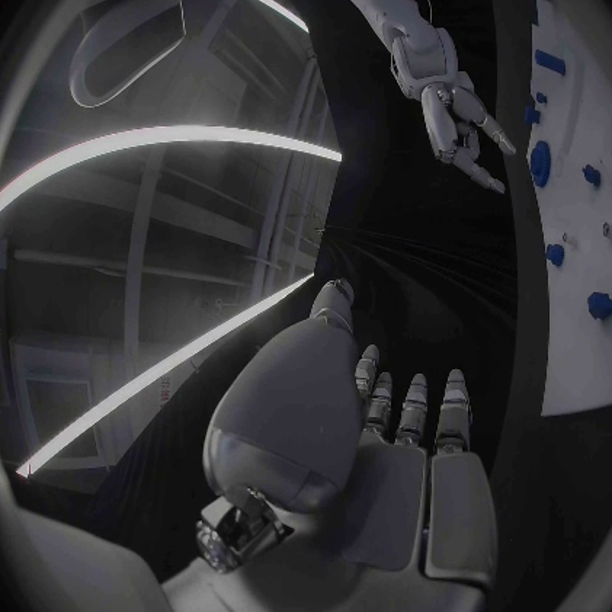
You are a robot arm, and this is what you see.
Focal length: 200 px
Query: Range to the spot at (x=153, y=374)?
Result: 109.5 centimetres
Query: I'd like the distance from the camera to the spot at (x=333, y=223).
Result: 141.2 centimetres
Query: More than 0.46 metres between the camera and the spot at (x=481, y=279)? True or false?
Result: true
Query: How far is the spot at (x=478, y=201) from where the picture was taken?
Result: 71.5 centimetres
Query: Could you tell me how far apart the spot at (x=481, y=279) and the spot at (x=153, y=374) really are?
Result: 190.9 centimetres
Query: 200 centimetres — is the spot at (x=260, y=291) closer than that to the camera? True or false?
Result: false
